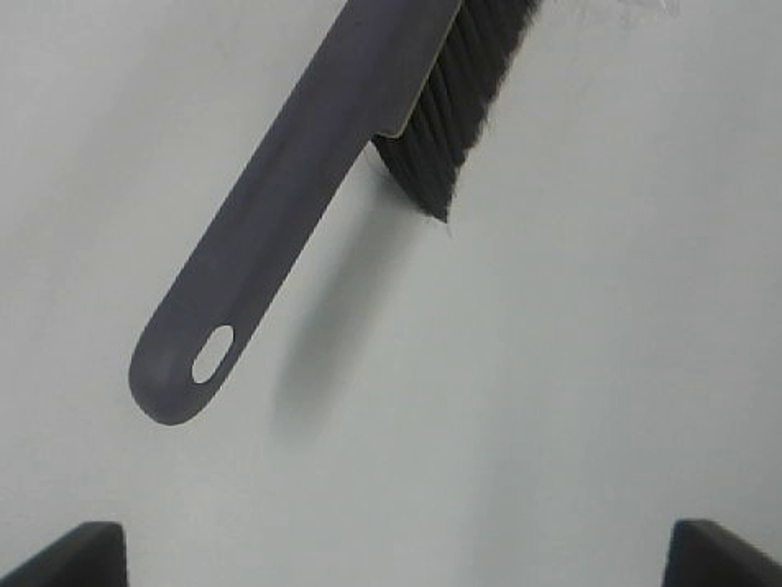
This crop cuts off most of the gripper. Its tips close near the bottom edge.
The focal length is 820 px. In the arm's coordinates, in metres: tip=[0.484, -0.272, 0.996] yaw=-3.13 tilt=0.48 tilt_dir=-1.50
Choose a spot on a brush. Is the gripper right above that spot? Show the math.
Brush: pixel (403, 74)
Spot straight below the gripper: (398, 499)
Offset right in the picture: about 0.002 m
Offset up in the picture: about 0.167 m
Picture right, in the arm's axes = (cos(yaw), sin(yaw)) = (cos(-3.13), sin(-3.13)) = (-1.000, -0.012)
Picture up, in the arm's axes = (-sin(yaw), cos(yaw)) = (0.012, -1.000)
Move = offset right * picture right + offset up * picture up = 0.002 * (-1.000, -0.012) + 0.167 * (0.012, -1.000) = (0.000, -0.167) m
Target = tip + move = (0.484, -0.272) + (0.000, -0.167) = (0.484, -0.439) m
Distance to move = sqrt(0.000^2 + (-0.167)^2) = 0.167 m
Lined up (within 0.02 m)? 0.167 >= 0.02, so no
